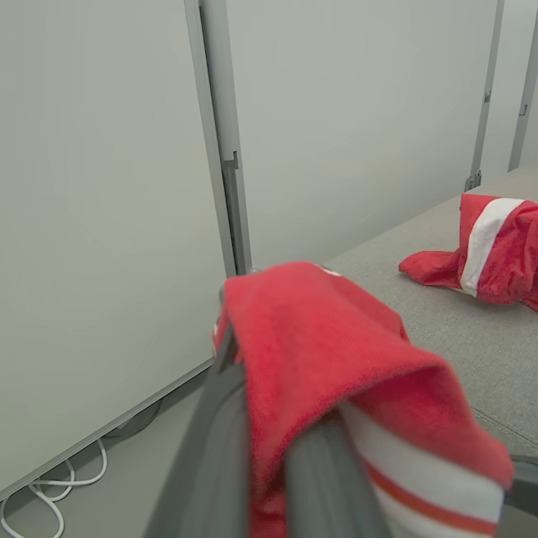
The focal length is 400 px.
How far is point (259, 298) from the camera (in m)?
0.090
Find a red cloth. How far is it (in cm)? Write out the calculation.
Position in the image: (535, 244)
Edges: (484, 300), (509, 199)
Apparent size = √((509 − 484)² + (300 − 199)²) = 104 px
Physical size ≈ 12.1 cm
Distance from the camera = focal length × physical size ÷ apparent size = 400 × 12.1 ÷ 104 = 46.5 cm
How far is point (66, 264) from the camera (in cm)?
61.4
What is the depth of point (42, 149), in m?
0.540
